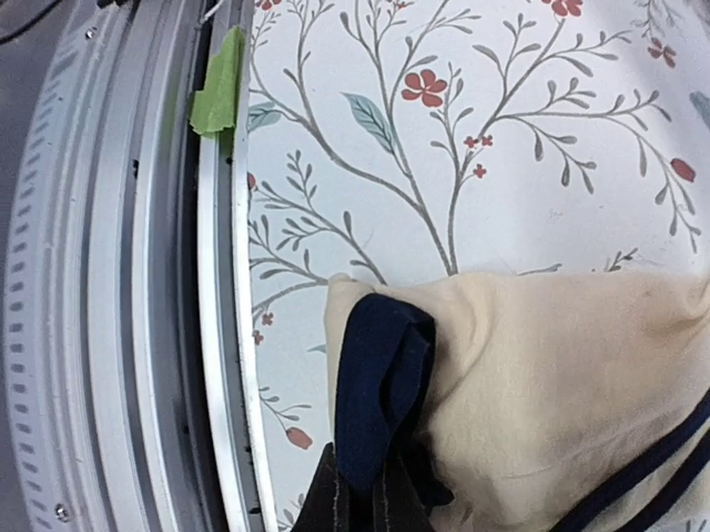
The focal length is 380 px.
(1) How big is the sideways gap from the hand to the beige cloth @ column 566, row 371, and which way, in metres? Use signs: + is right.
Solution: +0.052
